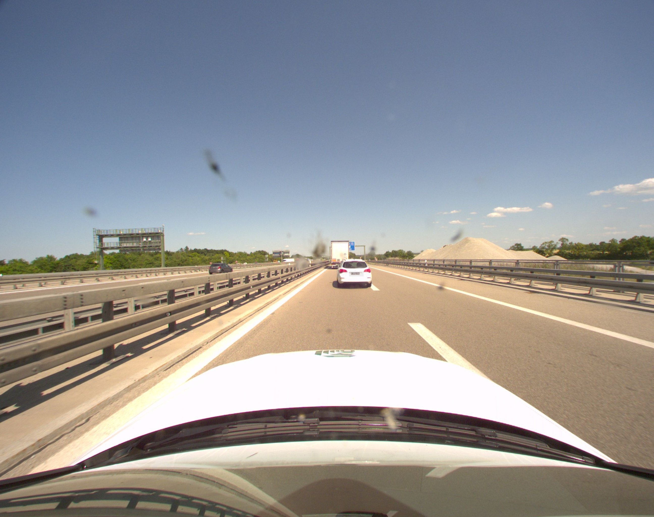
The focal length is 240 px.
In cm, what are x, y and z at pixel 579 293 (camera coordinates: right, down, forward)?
(896, 131, 885)

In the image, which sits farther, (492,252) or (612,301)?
(492,252)

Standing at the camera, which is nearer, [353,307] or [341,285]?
[353,307]

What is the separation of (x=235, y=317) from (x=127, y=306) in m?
2.52

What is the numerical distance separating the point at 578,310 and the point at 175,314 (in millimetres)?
9842

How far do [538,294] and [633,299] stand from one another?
2336 mm

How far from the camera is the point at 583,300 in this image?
807 cm

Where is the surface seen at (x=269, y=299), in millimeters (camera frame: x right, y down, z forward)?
(-2213, 1506, 8733)

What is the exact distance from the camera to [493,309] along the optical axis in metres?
6.91

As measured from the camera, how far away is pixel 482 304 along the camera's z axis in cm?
778

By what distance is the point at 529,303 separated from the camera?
7.69 m

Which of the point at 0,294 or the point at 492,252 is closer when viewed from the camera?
the point at 0,294

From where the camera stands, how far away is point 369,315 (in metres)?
6.47

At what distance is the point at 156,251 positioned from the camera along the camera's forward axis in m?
57.1

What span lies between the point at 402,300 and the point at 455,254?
78067 mm

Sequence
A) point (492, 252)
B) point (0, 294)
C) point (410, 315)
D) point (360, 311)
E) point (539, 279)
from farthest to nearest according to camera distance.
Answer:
point (492, 252)
point (0, 294)
point (539, 279)
point (360, 311)
point (410, 315)

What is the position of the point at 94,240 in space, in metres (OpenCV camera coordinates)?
(-53.60, -3.67, 55.30)

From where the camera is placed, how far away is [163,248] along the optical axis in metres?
56.4

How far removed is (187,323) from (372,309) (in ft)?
15.7

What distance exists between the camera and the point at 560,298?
8648mm

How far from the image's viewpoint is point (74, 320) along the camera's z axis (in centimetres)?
455

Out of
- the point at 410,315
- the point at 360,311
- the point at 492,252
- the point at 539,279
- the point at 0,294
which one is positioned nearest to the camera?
the point at 410,315

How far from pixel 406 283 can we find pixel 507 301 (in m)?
6.51
